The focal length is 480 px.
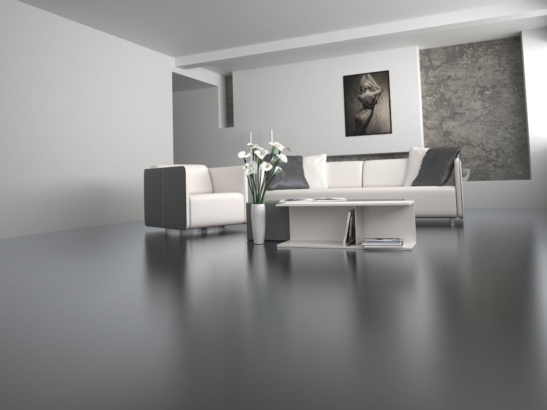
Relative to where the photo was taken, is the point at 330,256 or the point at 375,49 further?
the point at 375,49

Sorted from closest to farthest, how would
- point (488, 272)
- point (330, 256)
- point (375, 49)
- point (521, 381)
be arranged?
point (521, 381), point (488, 272), point (330, 256), point (375, 49)

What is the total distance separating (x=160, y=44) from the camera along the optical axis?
660 centimetres

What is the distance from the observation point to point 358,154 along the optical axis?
760 centimetres

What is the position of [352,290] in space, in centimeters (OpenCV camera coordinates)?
(35, 37, 214)

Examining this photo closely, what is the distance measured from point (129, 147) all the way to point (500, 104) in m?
5.42

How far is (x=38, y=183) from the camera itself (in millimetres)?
5200

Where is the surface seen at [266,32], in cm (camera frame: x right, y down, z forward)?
(-10, -233, 623)

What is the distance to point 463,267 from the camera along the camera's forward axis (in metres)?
2.58

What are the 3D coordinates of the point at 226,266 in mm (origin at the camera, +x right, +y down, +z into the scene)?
(-275, 355, 2844)

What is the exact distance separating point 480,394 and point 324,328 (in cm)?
59

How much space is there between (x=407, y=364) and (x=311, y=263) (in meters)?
1.56

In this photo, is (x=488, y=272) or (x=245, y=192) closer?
(x=488, y=272)

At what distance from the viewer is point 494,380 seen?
3.93ft

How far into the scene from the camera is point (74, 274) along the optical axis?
274 centimetres

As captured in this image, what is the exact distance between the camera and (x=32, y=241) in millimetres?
4513

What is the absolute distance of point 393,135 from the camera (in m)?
7.35

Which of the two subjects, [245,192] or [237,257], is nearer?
[237,257]

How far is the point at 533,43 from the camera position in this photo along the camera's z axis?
21.2 ft

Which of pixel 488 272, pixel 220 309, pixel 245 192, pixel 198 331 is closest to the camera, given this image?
pixel 198 331

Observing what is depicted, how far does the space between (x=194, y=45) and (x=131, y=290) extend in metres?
5.20

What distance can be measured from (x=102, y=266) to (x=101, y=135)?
3466mm

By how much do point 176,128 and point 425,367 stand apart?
8289 millimetres
